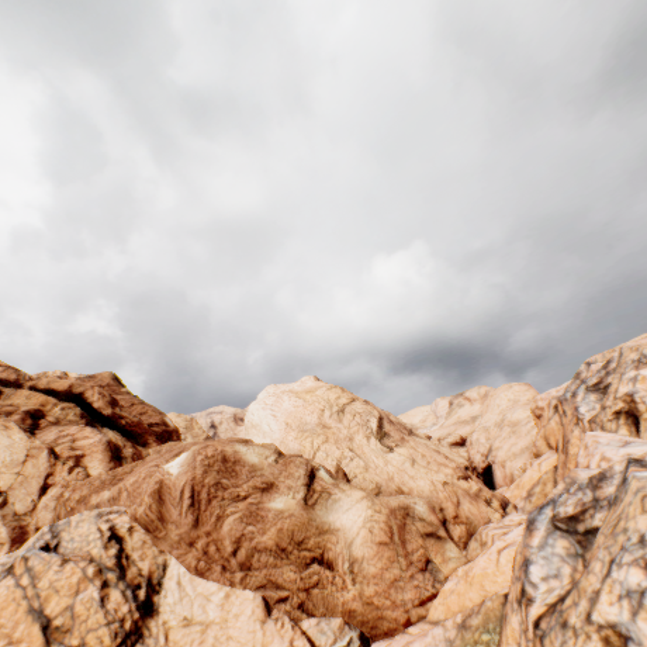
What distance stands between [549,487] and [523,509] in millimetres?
3368

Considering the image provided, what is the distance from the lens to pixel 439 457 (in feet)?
113

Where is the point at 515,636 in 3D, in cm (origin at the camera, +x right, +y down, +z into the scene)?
(484, 794, 1059)

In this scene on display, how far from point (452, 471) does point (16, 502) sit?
100 ft

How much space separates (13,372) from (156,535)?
2564 centimetres

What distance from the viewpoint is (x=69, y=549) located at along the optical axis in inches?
865

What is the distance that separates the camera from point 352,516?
956 inches

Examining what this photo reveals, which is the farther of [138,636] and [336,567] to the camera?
[336,567]

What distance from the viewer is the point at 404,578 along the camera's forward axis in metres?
22.8

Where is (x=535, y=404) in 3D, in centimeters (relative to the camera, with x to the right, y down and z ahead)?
(2835, 1122, 5900)

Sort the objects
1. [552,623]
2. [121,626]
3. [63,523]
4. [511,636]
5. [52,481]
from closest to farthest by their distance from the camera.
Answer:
[552,623] → [511,636] → [121,626] → [63,523] → [52,481]

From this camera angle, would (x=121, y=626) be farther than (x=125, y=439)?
No

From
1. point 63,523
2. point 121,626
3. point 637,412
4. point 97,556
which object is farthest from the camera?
point 637,412

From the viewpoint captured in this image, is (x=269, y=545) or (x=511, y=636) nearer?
(x=511, y=636)

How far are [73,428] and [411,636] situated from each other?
1218 inches

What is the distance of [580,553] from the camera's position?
36.5 feet

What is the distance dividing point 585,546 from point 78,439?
122 feet

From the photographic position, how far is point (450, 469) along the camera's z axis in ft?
110

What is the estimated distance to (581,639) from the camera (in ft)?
27.2

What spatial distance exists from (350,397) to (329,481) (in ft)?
36.1

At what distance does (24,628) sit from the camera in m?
18.8

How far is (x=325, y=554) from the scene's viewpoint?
905 inches

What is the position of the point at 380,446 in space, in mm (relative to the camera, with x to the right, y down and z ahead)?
(4287, 9418, 32843)
